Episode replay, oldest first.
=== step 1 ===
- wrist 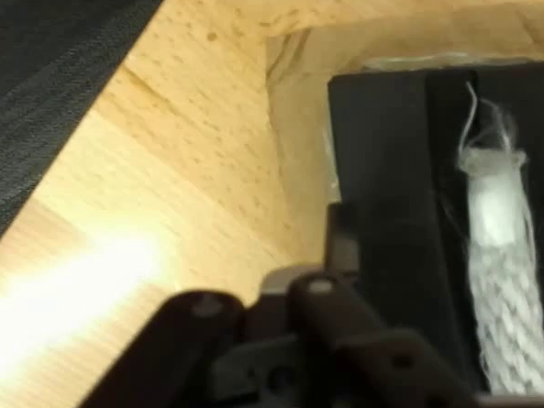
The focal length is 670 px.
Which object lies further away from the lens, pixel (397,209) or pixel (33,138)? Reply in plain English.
Of pixel (397,209) and pixel (33,138), the one farther from the camera is pixel (33,138).

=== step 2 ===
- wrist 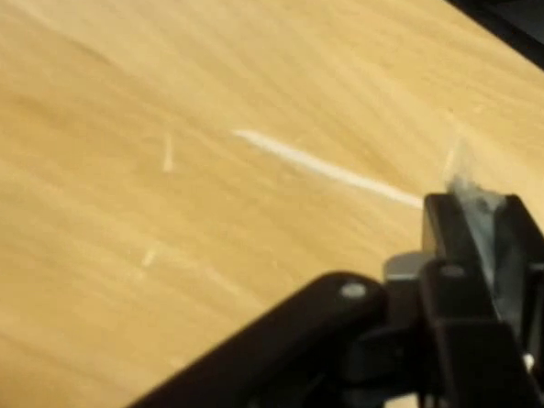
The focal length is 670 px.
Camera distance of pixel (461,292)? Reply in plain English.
In this image, the depth of pixel (461,292) is roughly 11.7 cm.

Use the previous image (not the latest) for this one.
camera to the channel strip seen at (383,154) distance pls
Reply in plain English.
The channel strip seen at (383,154) sits 17.2 cm from the camera.

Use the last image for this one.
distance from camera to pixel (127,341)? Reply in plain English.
The z-distance from the camera to pixel (127,341) is 23.4 cm.

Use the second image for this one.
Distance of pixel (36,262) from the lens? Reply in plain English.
Measured from the camera, pixel (36,262) is 22.7 cm away.

